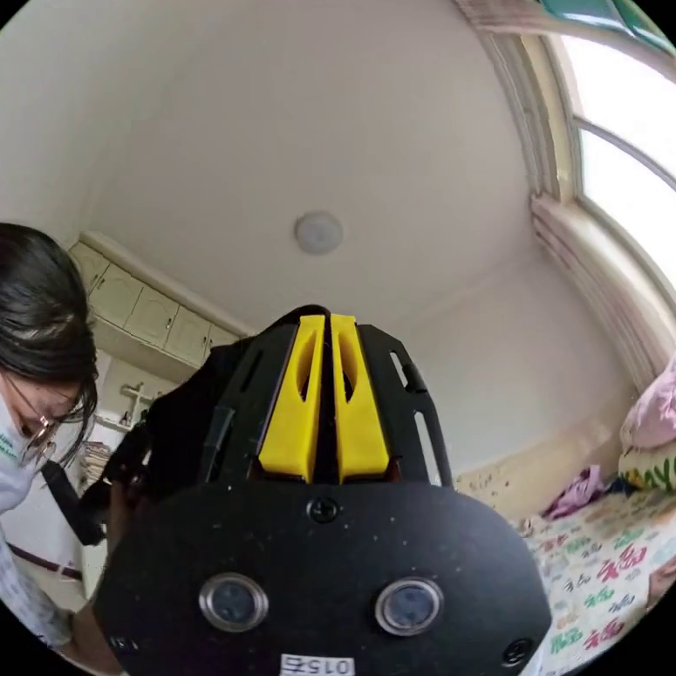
### the camera and pixel (493, 489) more than 2.5 feet apart? (yes/no)
yes

### what depth is pixel (504, 469) at
A rough figure will do.
6 feet

### From the camera, how far is pixel (532, 414)? A rough figure will do.
7 feet

### distance camera pixel (502, 432)
A rough figure will do.
7 feet

